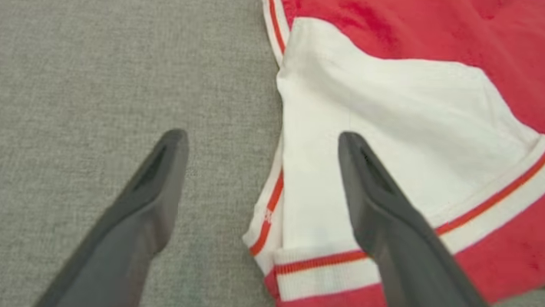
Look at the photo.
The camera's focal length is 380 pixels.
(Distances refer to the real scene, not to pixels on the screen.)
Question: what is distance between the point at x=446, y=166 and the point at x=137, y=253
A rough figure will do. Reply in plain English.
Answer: As the crow flies, the point at x=446, y=166 to the point at x=137, y=253 is 15 centimetres.

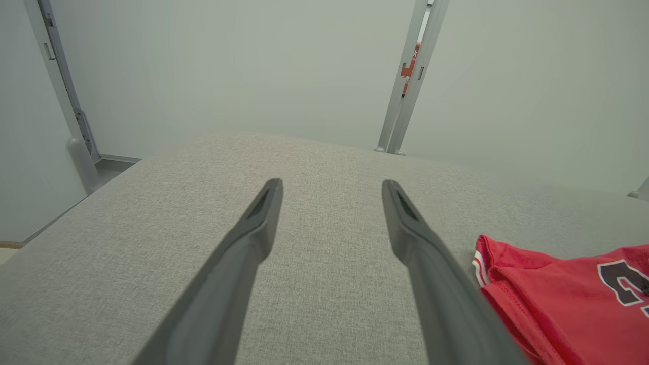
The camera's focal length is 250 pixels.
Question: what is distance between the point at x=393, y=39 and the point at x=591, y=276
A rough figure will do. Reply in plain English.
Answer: As the crow flies, the point at x=393, y=39 to the point at x=591, y=276 is 65 centimetres.

